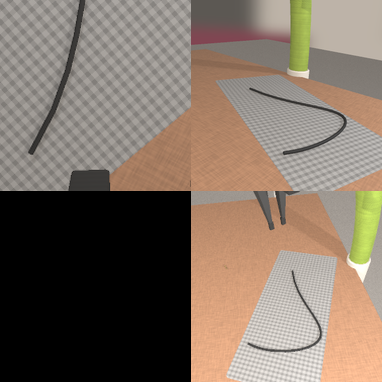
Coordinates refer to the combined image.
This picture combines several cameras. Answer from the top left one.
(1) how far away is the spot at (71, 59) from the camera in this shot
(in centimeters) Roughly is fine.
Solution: 37 centimeters
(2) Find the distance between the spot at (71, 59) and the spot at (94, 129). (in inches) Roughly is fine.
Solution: 3 inches
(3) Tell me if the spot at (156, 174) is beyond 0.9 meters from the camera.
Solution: No
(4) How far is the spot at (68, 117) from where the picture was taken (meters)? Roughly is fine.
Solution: 0.39 meters
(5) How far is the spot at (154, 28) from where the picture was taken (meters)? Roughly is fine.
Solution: 0.37 meters
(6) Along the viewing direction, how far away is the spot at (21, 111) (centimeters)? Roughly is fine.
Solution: 39 centimeters
